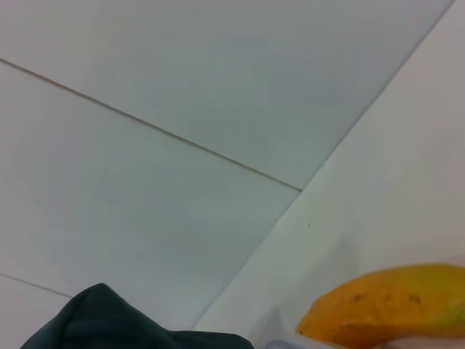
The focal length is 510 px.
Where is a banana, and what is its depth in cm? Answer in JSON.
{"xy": [431, 300], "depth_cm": 24.1}
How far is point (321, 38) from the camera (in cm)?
44.6
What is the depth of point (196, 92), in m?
0.500
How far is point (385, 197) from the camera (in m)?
0.383
